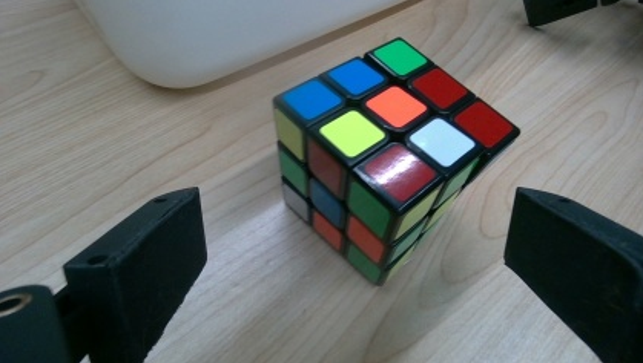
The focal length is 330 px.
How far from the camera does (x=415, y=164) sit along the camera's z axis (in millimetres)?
94

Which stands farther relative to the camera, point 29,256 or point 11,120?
point 11,120

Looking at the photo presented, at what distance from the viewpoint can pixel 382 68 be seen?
0.377 feet

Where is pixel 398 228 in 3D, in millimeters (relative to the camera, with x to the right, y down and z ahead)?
(21, 13, 93)

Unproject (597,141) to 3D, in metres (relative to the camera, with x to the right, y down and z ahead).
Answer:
(0.154, -0.022, 0.184)

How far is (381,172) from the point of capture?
0.092 metres

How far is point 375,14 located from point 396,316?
20.6 centimetres

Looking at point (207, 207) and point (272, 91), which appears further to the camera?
point (272, 91)

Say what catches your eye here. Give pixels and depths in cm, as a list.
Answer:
- cube [384, 156]: 9.5 cm

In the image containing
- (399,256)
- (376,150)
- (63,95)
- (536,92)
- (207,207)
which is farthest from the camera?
(536,92)

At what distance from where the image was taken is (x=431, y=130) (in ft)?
0.332

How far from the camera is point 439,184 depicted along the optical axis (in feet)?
0.299

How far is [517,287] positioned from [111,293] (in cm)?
14.3

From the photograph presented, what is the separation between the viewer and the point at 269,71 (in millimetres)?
199

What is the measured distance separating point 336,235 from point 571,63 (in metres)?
0.215

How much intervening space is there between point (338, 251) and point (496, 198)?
8.2 centimetres

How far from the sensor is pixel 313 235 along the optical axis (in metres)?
0.143

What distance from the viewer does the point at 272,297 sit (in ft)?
0.419
